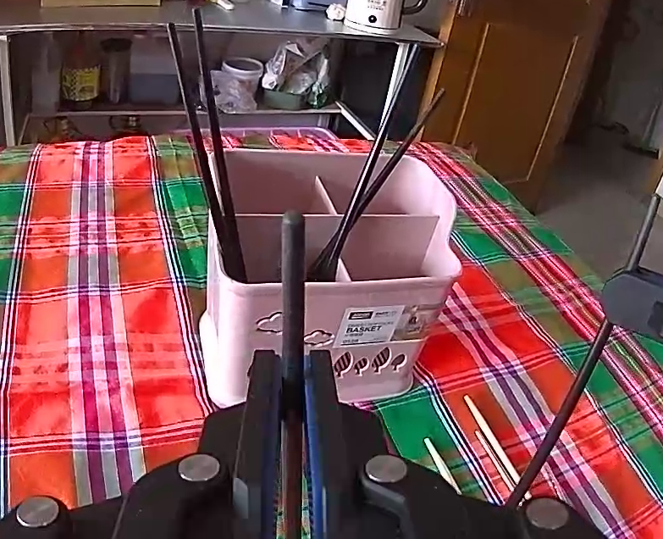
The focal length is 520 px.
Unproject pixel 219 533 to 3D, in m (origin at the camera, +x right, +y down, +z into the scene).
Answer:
(-0.017, 0.041, 0.072)

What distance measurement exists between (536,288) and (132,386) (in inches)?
15.31

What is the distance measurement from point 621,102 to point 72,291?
3.886 meters

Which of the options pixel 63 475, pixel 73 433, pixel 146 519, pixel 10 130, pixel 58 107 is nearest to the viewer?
pixel 146 519

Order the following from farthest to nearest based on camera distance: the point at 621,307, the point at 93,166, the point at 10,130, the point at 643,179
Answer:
1. the point at 643,179
2. the point at 10,130
3. the point at 93,166
4. the point at 621,307

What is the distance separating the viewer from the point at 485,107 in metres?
1.575

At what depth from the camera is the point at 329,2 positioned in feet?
4.427

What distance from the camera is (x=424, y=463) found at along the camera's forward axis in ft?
1.066

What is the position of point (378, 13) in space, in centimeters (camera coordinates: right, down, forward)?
(12.5, -63.6, 119.3)

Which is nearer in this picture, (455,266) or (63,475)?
(63,475)

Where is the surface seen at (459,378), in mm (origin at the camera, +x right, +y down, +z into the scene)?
(99, 84, 388)

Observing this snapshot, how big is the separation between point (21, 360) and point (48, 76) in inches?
48.31

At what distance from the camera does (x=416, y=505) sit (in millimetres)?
74

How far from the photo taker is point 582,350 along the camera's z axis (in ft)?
1.437

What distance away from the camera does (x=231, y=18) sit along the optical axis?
113.1cm

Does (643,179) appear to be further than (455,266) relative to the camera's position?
Yes

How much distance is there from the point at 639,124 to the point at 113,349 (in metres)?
4.178

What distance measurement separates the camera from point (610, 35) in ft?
9.161

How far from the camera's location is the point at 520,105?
165.9cm

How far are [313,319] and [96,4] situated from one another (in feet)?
3.825

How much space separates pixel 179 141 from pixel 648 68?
12.600 feet

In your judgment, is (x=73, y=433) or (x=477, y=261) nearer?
(x=73, y=433)

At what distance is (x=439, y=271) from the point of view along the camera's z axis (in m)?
0.339
